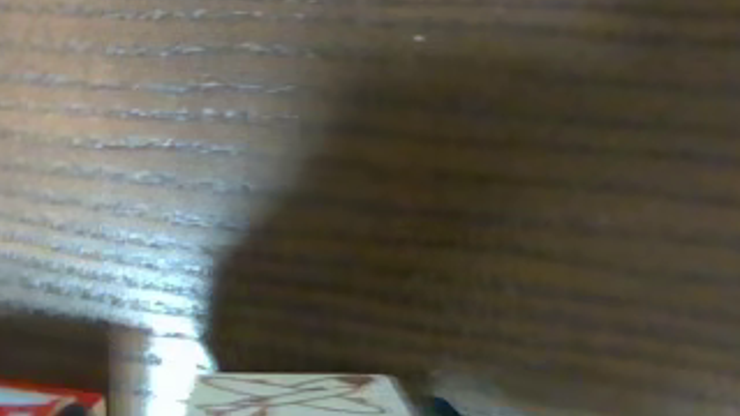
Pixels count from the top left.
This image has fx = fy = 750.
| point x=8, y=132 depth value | 11.9 cm |
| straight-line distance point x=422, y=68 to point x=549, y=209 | 2.8 cm |
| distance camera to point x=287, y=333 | 12.0 cm |
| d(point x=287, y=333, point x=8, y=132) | 5.8 cm |
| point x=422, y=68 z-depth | 11.5 cm |
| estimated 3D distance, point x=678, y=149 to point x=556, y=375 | 3.7 cm |
